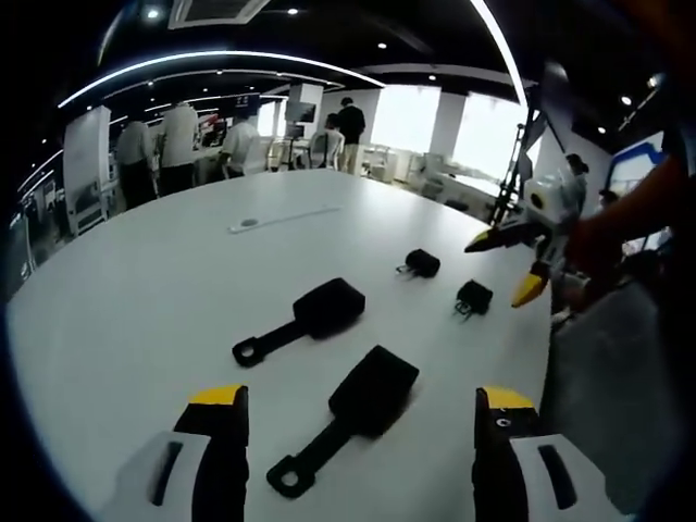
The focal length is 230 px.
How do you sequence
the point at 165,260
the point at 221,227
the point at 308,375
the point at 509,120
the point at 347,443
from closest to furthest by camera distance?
1. the point at 347,443
2. the point at 308,375
3. the point at 165,260
4. the point at 221,227
5. the point at 509,120

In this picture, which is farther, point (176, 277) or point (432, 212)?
point (432, 212)

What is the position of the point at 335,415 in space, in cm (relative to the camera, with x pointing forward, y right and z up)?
(16.4, -1.9, -11.3)

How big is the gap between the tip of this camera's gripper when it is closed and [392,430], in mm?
88

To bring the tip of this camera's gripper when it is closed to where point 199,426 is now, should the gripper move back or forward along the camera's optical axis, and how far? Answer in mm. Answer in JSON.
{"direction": "back", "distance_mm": 58}

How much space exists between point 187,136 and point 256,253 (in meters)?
2.288

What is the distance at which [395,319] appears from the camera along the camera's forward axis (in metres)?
0.276

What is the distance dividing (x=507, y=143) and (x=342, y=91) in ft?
13.710

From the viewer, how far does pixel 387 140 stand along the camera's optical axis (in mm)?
4409

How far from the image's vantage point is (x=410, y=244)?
0.458 metres

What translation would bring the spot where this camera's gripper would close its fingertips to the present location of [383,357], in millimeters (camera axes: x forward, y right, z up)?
(75, 18, -10)

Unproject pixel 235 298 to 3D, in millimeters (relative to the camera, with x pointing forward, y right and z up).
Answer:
(263, -156, -26)

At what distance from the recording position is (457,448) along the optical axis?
0.147 meters

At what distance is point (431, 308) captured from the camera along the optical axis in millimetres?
302

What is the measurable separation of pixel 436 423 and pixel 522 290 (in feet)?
0.615

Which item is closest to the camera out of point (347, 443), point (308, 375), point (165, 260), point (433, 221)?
point (347, 443)

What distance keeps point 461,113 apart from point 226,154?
13.373 feet

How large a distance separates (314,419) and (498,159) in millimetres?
4559

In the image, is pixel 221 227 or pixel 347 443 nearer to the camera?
pixel 347 443

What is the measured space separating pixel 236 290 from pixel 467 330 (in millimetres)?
307

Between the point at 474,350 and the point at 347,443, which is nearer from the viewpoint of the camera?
the point at 347,443

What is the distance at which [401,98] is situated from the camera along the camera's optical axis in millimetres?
3820

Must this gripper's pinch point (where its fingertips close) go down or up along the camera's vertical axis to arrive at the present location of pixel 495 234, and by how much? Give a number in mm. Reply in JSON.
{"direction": "up", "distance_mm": 123}

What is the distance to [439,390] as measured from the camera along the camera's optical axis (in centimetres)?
19.9

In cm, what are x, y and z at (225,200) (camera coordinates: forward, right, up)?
(55.8, -38.1, 22.3)

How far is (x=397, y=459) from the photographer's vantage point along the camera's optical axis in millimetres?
141

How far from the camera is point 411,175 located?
12.863ft
